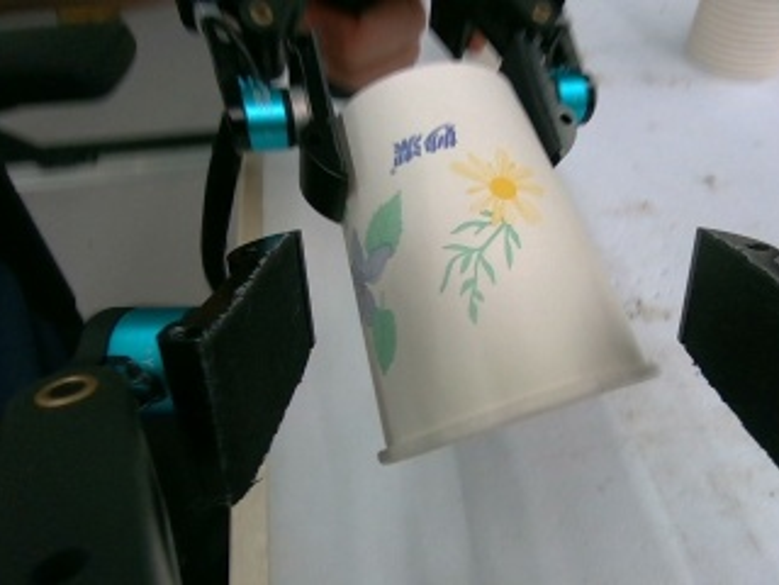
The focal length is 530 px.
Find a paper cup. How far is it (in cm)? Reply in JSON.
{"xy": [500, 340], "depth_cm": 10.5}
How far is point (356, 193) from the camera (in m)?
0.129
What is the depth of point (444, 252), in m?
0.114
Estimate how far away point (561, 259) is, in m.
0.115
